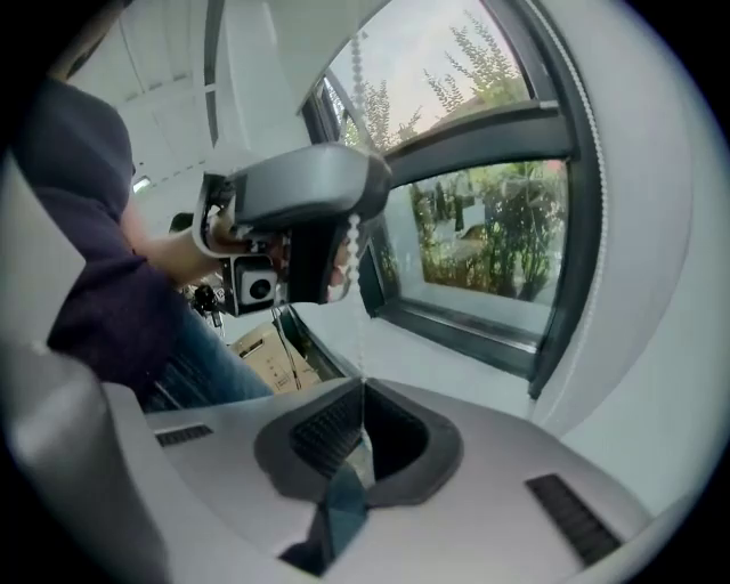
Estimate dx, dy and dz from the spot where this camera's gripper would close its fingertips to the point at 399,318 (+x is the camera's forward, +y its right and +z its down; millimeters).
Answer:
(690, 161, 63)

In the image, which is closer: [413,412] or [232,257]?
[413,412]

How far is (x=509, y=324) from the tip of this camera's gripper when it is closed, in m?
0.698

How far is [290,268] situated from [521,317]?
748 millimetres

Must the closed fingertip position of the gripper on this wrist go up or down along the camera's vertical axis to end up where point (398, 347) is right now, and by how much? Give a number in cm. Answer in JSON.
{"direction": "down", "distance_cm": 16.3}

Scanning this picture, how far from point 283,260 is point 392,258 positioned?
82.4 cm

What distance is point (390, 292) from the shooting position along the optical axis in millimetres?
949

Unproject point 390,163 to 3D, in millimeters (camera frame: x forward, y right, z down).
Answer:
(414, 66, -369)

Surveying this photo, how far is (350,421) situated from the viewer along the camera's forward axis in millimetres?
88

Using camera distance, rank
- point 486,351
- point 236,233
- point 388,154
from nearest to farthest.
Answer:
point 236,233
point 388,154
point 486,351

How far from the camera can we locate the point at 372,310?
0.894 meters

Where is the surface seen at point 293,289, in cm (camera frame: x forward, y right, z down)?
(13.4, -6.0, -0.4)

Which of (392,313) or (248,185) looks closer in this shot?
(248,185)

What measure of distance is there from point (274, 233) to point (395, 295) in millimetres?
888

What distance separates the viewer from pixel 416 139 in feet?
1.049

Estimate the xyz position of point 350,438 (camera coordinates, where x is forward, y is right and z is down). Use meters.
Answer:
(0.087, -0.010, 0.089)

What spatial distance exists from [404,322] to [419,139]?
671 millimetres

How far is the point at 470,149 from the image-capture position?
0.259 metres

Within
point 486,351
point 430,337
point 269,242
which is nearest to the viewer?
point 269,242

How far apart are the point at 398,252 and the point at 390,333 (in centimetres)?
45.2

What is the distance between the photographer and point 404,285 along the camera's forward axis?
3.315 ft

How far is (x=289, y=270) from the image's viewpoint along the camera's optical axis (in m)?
0.129

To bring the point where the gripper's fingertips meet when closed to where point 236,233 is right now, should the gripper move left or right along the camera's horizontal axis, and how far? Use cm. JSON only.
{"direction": "left", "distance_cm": 8.3}

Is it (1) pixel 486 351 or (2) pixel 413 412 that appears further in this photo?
(1) pixel 486 351

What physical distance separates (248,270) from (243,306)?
33 mm

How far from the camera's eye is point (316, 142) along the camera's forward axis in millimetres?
535

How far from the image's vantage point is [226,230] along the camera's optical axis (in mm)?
98
